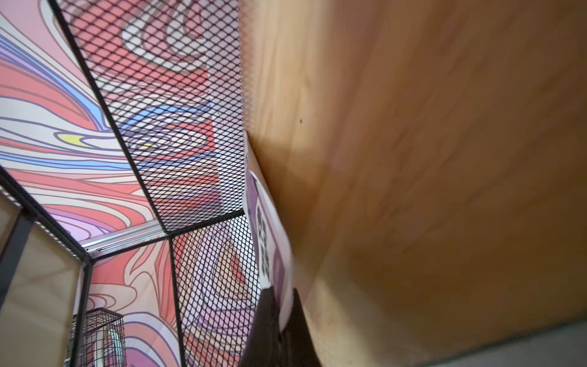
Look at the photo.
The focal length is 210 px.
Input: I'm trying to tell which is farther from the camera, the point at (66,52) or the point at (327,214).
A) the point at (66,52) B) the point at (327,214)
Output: A)
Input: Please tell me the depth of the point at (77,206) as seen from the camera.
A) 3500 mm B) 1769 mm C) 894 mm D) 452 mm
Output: D)
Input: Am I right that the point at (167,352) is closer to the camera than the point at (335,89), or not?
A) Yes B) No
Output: B)
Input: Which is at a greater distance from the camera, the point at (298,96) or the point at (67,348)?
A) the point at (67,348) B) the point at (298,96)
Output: A)
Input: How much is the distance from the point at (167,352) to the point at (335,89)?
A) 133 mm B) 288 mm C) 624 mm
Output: C)
